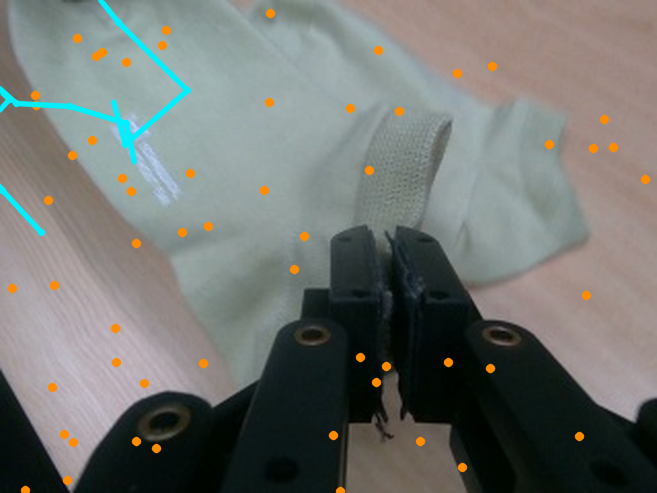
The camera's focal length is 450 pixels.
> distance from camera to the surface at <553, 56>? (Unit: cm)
23.8
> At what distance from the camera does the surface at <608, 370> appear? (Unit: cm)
16.2
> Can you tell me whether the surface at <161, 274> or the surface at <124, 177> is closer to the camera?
surface at <124, 177>
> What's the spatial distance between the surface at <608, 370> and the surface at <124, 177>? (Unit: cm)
18.1
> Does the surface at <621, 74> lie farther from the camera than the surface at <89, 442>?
Yes
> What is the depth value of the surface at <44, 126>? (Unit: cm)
21.9
